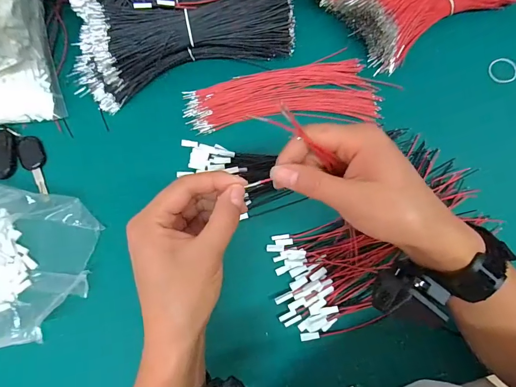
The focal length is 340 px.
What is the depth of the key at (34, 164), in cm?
40.0
